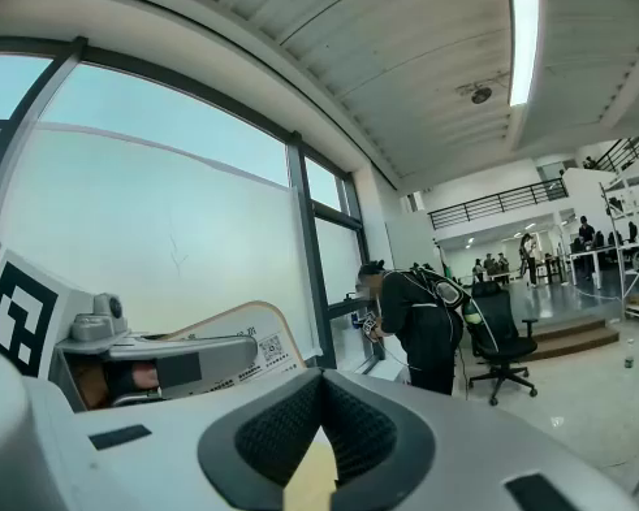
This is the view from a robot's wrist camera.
Between the surface at (255, 255) and the card stand at (232, 340), the one lying at greater depth is the surface at (255, 255).
The camera's distance to the surface at (348, 168) comes out to 2.24 metres.
The distance from the camera to the surface at (357, 356) is 1.73 metres.
The surface at (296, 256) is at a depth of 1.36 metres.
In terms of distance to the camera, between the surface at (424, 168) and the surface at (344, 295) the larger belongs to the surface at (424, 168).
The card stand at (232, 340) lies at a distance from the surface at (424, 168) of about 3.50 metres.
